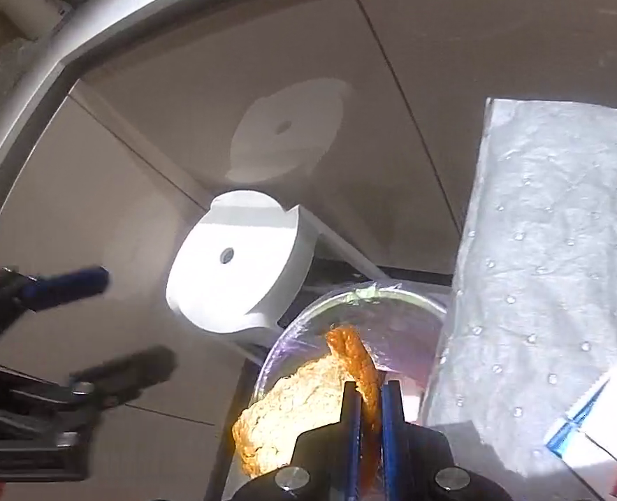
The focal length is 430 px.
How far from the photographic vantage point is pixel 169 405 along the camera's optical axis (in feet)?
2.92

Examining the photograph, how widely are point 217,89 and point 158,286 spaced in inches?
17.52

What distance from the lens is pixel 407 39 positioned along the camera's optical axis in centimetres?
39.6

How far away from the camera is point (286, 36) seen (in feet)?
1.48

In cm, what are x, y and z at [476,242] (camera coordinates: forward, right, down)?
(27.0, 11.1, -0.6)

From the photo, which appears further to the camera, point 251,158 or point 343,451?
point 251,158

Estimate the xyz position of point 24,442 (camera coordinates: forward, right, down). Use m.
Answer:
(0.129, -0.115, 0.070)

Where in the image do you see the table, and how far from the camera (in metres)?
(616, 219), 0.227 metres

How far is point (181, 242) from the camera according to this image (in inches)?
35.37

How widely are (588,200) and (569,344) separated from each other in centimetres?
10.2

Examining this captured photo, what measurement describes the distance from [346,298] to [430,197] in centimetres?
27.5

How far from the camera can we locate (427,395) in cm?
24.0

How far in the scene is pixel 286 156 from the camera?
69.9 cm

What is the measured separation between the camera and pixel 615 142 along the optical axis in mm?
249

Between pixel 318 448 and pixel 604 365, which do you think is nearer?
pixel 318 448

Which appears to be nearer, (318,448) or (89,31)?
(318,448)

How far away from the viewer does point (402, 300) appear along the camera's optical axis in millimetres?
455
